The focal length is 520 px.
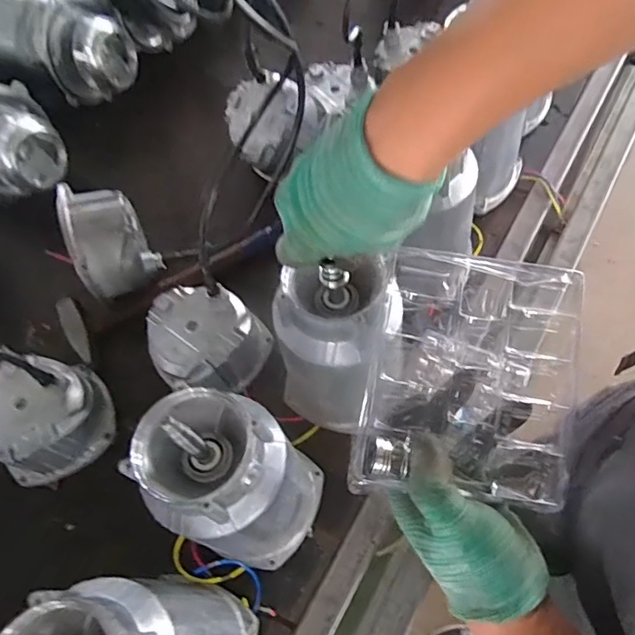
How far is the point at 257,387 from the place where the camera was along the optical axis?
67.9cm

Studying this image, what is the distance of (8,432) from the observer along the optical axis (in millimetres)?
575

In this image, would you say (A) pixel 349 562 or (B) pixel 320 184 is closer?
(B) pixel 320 184

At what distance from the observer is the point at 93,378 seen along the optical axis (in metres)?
0.66

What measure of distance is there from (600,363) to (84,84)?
4.355ft

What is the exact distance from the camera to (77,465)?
0.60 m

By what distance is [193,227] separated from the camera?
824mm

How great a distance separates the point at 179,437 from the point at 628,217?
1.79m

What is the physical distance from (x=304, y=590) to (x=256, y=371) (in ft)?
0.84

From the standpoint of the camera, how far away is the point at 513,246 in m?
0.70

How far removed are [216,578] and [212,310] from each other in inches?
11.73

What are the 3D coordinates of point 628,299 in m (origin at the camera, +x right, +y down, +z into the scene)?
(0.942, -0.055, 1.502)

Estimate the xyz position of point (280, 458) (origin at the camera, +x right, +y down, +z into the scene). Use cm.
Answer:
(-2.9, 11.6, 41.7)

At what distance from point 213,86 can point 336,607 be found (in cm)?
92.3

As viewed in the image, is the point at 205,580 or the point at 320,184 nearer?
the point at 320,184

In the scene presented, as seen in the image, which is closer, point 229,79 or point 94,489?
point 94,489

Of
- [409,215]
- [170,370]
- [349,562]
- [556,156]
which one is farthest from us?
[556,156]

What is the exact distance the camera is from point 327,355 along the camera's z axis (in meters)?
0.45

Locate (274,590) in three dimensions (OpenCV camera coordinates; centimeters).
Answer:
(-4.4, 28.2, 51.5)

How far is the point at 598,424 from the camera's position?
0.39 meters

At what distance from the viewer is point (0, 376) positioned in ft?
2.00

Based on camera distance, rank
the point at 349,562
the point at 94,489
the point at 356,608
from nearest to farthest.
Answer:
the point at 349,562 → the point at 94,489 → the point at 356,608

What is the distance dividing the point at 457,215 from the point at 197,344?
1.058 ft
